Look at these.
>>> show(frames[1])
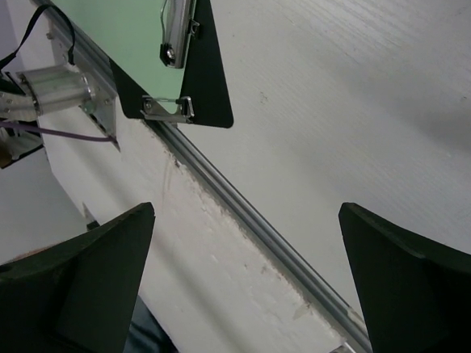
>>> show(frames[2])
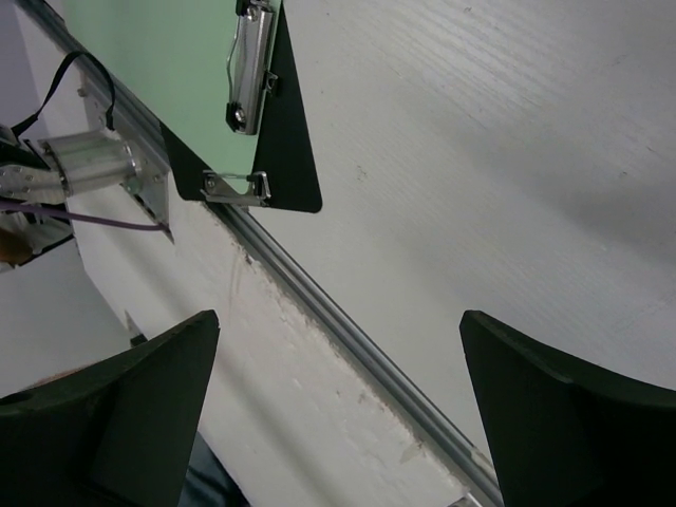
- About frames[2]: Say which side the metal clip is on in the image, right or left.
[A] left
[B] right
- A
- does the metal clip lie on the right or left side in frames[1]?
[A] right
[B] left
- B
